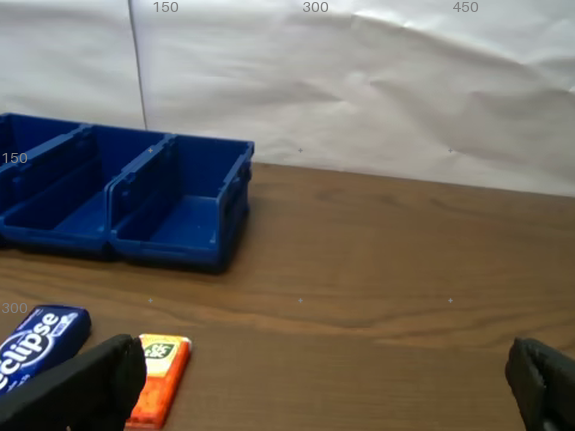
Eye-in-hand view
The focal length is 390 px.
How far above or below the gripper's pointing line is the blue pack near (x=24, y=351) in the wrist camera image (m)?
Down 0.119 m.
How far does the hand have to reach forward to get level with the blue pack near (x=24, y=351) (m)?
0.103 m.
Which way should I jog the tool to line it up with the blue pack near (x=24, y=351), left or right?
Left.
